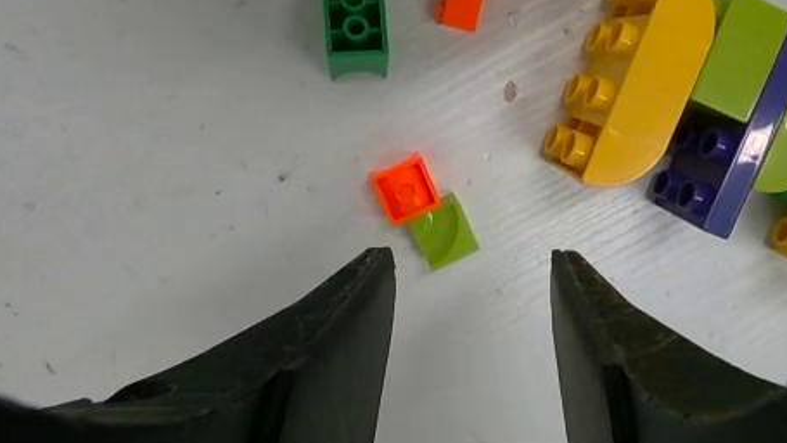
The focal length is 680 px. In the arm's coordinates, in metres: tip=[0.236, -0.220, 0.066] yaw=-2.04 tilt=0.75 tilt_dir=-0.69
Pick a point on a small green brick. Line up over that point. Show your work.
Small green brick: pixel (445, 239)
Where the gripper would land: (441, 218)
Offset right in the picture ≈ 0.001 m
Offset up in the picture ≈ -0.006 m
Picture right, in the arm's axes = (cos(yaw), sin(yaw)) = (cos(-2.04), sin(-2.04)) = (-0.452, -0.892)
Picture up, in the arm's axes = (-sin(yaw), cos(yaw)) = (0.892, -0.452)
Move = offset right × picture right + offset up × picture up = 0.001 × (-0.452, -0.892) + (-0.006) × (0.892, -0.452) = (-0.006, 0.002) m
New position = tip + move = (0.236, -0.220) + (-0.006, 0.002) = (0.230, -0.218) m
Distance to move = √((-0.006)² + 0.002²) = 0.006 m
Lined up already (within 0.02 m)? 0.006 < 0.02, so yes
